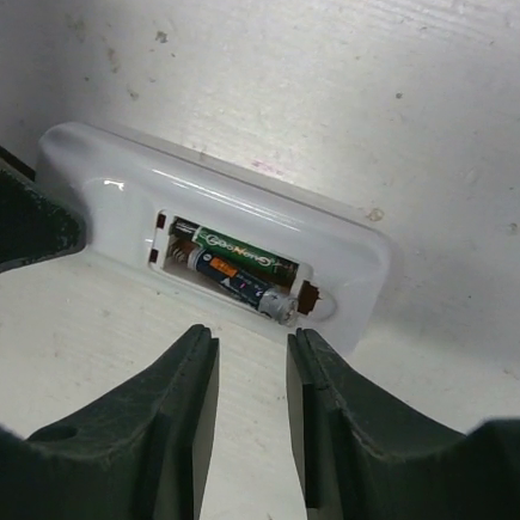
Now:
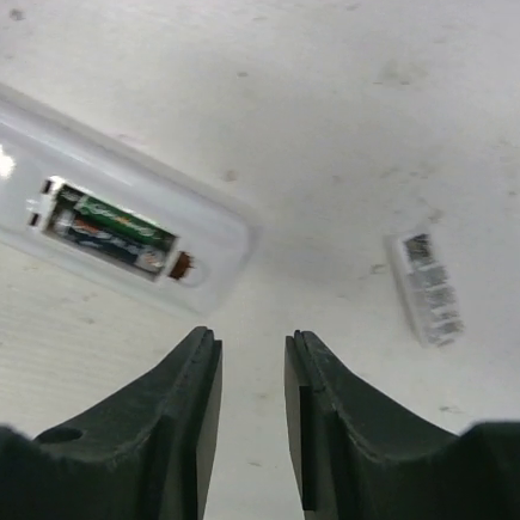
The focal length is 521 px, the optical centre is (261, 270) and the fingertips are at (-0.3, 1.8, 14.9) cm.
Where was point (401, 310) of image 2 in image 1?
out of view
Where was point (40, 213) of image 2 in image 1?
[158, 249]
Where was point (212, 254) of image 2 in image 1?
[341, 282]
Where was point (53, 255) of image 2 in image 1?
[176, 290]
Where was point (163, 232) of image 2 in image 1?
[283, 260]
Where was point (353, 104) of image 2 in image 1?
out of view
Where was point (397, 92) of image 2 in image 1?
out of view
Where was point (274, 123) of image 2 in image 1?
[435, 154]
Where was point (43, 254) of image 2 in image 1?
[167, 288]
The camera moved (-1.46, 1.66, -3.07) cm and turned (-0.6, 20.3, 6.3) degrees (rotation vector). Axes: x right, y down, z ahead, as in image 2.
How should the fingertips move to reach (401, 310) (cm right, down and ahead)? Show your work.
In image 1: out of view, so can't triangulate
Depth by eye ~ 24.1 cm
Right of the camera = (x - centre x) * depth / focal length = (401 - 261) * 24.1 / 521 = 6.5 cm
Down from the camera = (y - centre y) * depth / focal length = (310 - 270) * 24.1 / 521 = 1.9 cm
Offset = (right, down, depth) - fingertips = (6.5, 1.9, 24.1) - (-0.3, 1.8, 14.9) = (6.8, 0.1, 9.2) cm
Between the fingers? no
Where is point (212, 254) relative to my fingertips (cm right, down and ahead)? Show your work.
In image 1: (341, 282)
Lens distortion: small
Corrected for the turn = (341, 282) rotated by (0.6, -20.3, -6.3) degrees = (155, 278)
Parallax in x = 155 - 212 = -57 px
Pixels from centre = 155 - 261 = -106 px
Depth = (focal length * move right - pixels from centre * move ahead) / parallax = (521 * (-1.46) - (-106) * (-3.07)) / (-57) = (-760.66 - 325.42) / (-57) = -1086.08 / (-57) = 19.1 cm
Right of the camera = (x - centre x) * depth / focal length = (212 - 261) * 19.1 / 521 = -1.8 cm
Down from the camera = (y - centre y) * depth / focal length = (254 - 270) * 19.1 / 521 = -0.6 cm
Offset = (right, down, depth) - fingertips = (-1.8, -0.6, 19.1) - (-0.3, 1.8, 14.9) = (-1.5, -2.4, 4.2) cm
Between the fingers? no
